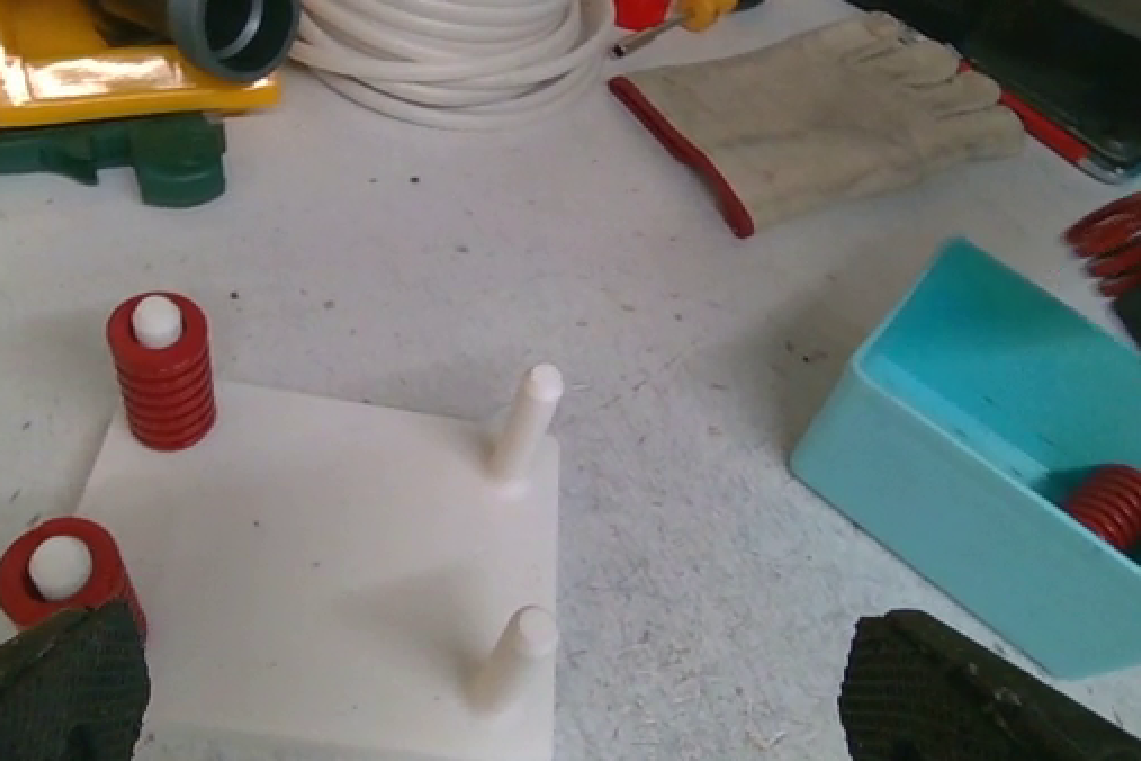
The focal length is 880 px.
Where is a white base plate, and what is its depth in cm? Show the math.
Position in the image: (331, 561)
Opposite edges: (298, 740), (350, 404)
Size in pixels = √((350 − 298)² + (740 − 404)²) = 340 px
Real size ≈ 11.5 cm
Distance from the camera = focal length × real size / size in pixels = 880 × 11.5 / 340 = 29.8 cm
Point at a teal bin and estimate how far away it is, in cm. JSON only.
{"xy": [982, 404], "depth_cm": 39.0}
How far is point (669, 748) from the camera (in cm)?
28.3
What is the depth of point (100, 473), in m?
0.29
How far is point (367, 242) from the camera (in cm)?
39.4
